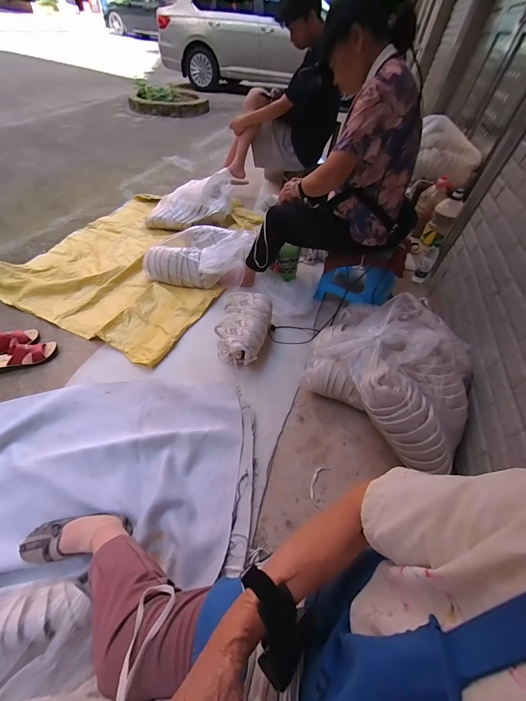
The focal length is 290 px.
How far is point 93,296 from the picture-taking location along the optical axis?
1.355 m

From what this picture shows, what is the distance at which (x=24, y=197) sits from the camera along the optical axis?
6.770 feet

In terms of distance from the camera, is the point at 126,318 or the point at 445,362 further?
the point at 126,318

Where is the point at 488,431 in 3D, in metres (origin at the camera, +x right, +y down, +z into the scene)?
(0.665, 0.239, 0.868)

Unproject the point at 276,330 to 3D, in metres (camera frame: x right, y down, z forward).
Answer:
(0.058, -0.088, 1.327)

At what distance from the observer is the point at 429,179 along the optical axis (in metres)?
2.056

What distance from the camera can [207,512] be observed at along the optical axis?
2.629ft

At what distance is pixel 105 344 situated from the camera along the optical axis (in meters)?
1.178

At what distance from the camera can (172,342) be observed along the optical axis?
3.836 feet

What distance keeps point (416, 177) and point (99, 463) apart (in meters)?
2.586

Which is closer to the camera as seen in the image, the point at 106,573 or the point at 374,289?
the point at 106,573

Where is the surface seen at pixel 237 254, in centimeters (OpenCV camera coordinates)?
(-13.2, -49.4, 150.8)

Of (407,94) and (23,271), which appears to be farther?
(23,271)

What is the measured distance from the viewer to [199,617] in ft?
1.297

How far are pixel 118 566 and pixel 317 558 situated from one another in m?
0.387

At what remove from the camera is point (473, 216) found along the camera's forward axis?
1.472 meters

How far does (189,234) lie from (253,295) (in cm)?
63.1

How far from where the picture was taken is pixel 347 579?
378 mm

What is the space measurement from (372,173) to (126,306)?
1.086 m

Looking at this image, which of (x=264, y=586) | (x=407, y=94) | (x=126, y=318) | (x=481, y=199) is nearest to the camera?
(x=264, y=586)

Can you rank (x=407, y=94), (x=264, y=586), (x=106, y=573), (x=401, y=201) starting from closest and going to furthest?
(x=264, y=586), (x=106, y=573), (x=407, y=94), (x=401, y=201)

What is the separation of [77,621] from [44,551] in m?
0.219

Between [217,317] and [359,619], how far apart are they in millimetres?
1126
